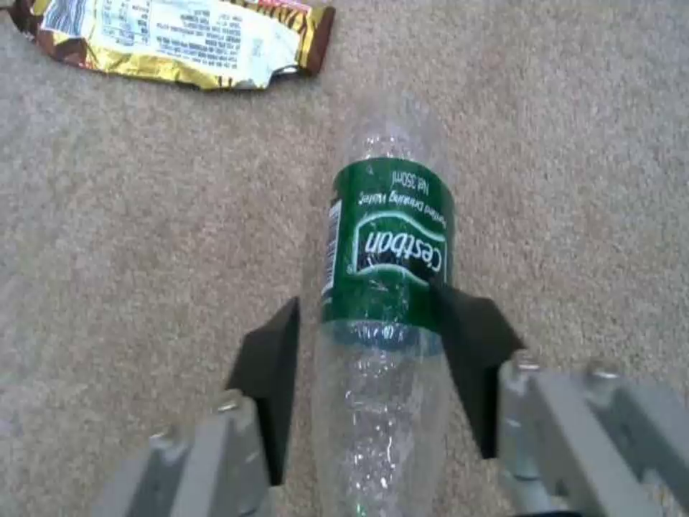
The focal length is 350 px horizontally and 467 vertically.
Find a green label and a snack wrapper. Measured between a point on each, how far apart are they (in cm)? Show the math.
Green label: at (391, 228), depth ≈ 12.2 cm
Snack wrapper: at (207, 44), depth ≈ 22.2 cm
Difference across the image ≈ 13.9 cm
Depth difference = 22.2 - 12.2 = 10.0 cm
Total distance = sqrt(difference across the image^2 + depth difference^2) = sqrt(13.9^2 + 10.0^2) = 17.1 cm
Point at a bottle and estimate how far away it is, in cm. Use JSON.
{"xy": [381, 386], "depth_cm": 11.4}
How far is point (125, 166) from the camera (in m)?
0.21
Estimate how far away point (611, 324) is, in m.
0.19
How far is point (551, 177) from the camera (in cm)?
21.3
